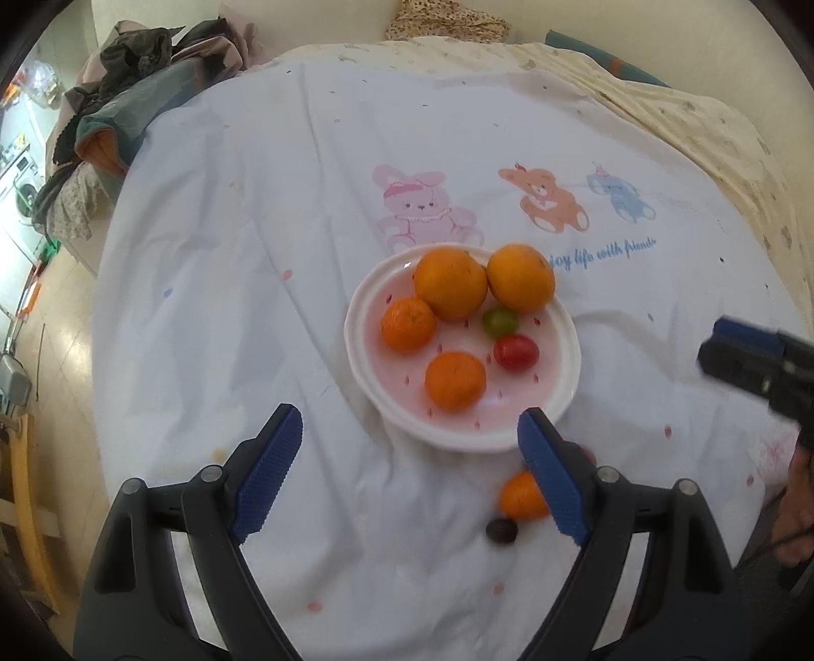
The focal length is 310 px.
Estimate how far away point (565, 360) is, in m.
0.241
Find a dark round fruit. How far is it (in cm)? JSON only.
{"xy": [501, 531], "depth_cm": 17.5}
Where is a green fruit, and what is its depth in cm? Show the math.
Pixel: (498, 322)
Endpoints: (483, 327), (517, 315)
Apparent span = √((517 − 483)² + (327 − 315)²) = 36 px
Actual span ≈ 3.1 cm
Depth = focal length × actual span ÷ apparent span = 310 × 3.1 ÷ 36 = 26.7 cm
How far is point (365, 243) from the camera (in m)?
0.301
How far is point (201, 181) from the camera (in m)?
0.296
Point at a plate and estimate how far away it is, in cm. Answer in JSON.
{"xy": [391, 377], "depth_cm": 23.9}
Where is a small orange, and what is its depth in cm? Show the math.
Pixel: (456, 375)
Endpoints: (433, 402), (477, 359)
Apparent span = √((477 − 433)² + (402 − 359)²) = 62 px
Actual span ≈ 4.3 cm
Depth = focal length × actual span ÷ apparent span = 310 × 4.3 ÷ 62 = 21.5 cm
